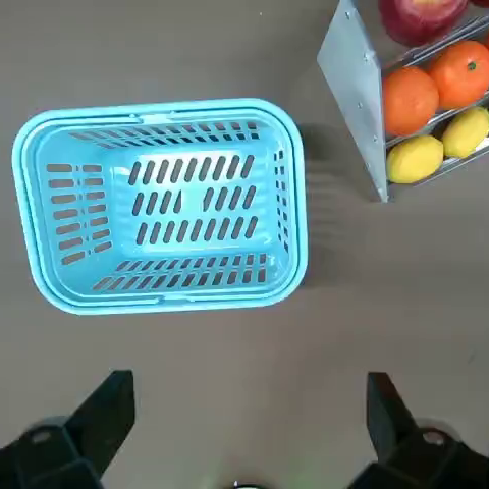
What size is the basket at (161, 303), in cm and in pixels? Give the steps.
Real span ≈ 32.3 cm
Edge pixels: (20, 216), (307, 199)
Span in pixels = sqrt((307 - 20)^2 + (216 - 199)^2) = 288 px
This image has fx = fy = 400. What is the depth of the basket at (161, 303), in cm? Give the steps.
Distance = focal length * real span / span in pixels = 400 * 32.3 / 288 = 44.9 cm
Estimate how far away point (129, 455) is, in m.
0.70
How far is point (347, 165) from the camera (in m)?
0.61
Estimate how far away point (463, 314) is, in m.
0.65
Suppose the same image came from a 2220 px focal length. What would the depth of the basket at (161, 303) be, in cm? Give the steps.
Distance = focal length * real span / span in pixels = 2220 * 32.3 / 288 = 249.0 cm
